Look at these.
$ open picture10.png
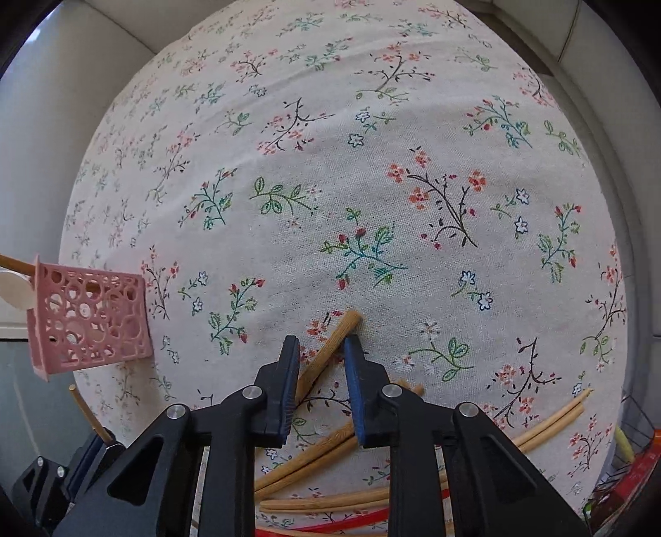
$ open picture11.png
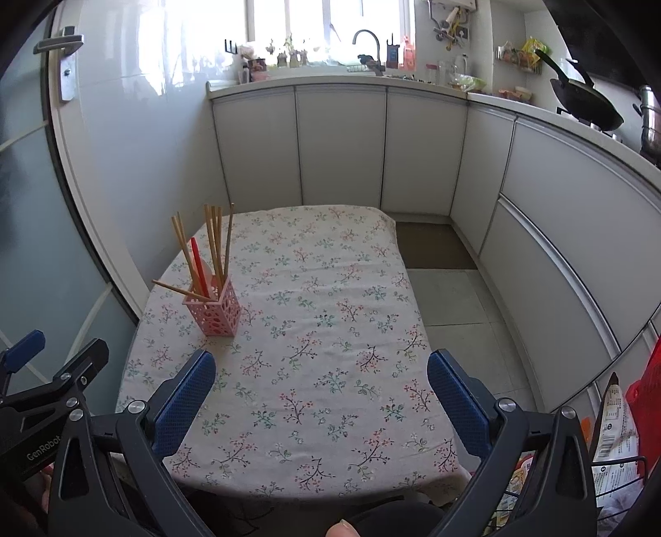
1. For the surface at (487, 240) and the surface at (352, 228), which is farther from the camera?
The surface at (487, 240), by depth.
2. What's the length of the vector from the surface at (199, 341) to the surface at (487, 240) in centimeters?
About 108.7 centimeters, straight-line.
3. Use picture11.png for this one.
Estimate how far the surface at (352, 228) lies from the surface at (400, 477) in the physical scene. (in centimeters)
Looks like 62.9 centimeters.
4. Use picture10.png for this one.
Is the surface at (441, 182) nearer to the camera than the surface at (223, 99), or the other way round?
Going with the surface at (441, 182).
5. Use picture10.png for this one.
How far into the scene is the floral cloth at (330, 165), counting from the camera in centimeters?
13.7 centimeters.
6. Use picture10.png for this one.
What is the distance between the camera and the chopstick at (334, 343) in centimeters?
12.6 centimeters.
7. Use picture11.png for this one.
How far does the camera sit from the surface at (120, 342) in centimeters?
Looks like 42.0 centimeters.
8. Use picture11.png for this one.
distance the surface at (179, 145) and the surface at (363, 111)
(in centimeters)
About 78.9 centimeters apart.
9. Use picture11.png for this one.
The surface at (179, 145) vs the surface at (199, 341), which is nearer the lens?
I'd say the surface at (199, 341).
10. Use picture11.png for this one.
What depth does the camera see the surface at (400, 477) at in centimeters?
Looks like 26.9 centimeters.
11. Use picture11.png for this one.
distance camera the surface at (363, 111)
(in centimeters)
It's roughly 94.3 centimeters from the lens.
